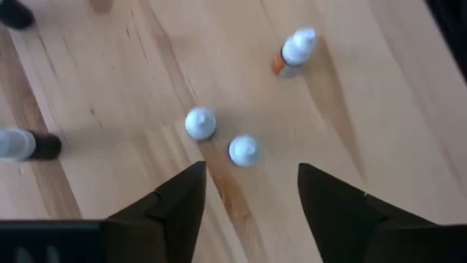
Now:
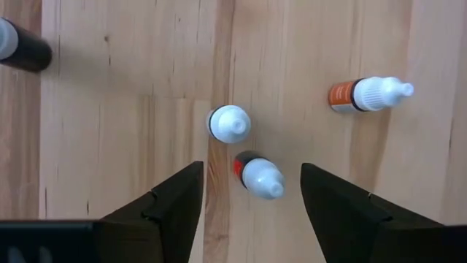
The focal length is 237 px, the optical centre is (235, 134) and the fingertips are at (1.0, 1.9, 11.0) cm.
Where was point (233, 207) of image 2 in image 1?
[242, 188]
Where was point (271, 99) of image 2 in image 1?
[229, 93]
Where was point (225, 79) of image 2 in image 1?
[189, 97]
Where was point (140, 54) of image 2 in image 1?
[120, 110]
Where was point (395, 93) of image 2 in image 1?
[304, 39]
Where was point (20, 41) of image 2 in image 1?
[37, 140]
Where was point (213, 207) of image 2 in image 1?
[227, 195]
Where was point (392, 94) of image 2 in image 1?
[304, 42]
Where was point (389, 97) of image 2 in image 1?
[303, 45]
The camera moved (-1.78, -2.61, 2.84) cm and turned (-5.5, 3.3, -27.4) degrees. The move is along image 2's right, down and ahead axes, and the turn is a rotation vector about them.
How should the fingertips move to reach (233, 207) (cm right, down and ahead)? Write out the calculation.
Same point in image 1: (242, 188)
Lens distortion: small
Corrected for the turn = (242, 188) rotated by (5.5, -3.3, 27.4) degrees = (209, 159)
Shift in y = 159 - 207 = -48 px
Pixels from centre = 159 - 134 = 25 px
Depth = (focal length * move down - pixels from centre * move ahead) / shift = (237 * (-2.61) - 25 * 2.84) / (-48) = (-618.57 - 71) / (-48) = -689.57 / (-48) = 14.4 cm
Right of the camera = (x - centre x) * depth / focal length = (233 - 235) * 14.4 / 237 = -0.1 cm
Down from the camera = (y - centre y) * depth / focal length = (207 - 134) * 14.4 / 237 = 4.4 cm
Offset = (right, down, depth) - fingertips = (-0.1, 4.4, 14.4) - (1.0, 1.9, 11.0) = (-1.1, 2.5, 3.4) cm
Would the fingertips close on that exact spot? no
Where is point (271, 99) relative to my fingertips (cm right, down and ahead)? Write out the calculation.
Same point in image 1: (229, 93)
Lens distortion: small
Corrected for the turn = (229, 93) rotated by (5.5, -3.3, 27.4) degrees = (241, 69)
Shift in x = 241 - 271 = -30 px
Pixels from centre = 241 - 235 = 6 px
Depth = (focal length * move right - pixels from centre * move ahead) / shift = (237 * (-1.78) - 6 * 2.84) / (-30) = (-421.86 - 17.04) / (-30) = -438.9 / (-30) = 14.6 cm
Right of the camera = (x - centre x) * depth / focal length = (271 - 235) * 14.6 / 237 = 2.2 cm
Down from the camera = (y - centre y) * depth / focal length = (99 - 134) * 14.6 / 237 = -2.2 cm
Offset = (right, down, depth) - fingertips = (2.2, -2.2, 14.6) - (1.0, 1.9, 11.0) = (1.2, -4.1, 3.6) cm
Would the fingertips close on that exact spot? no
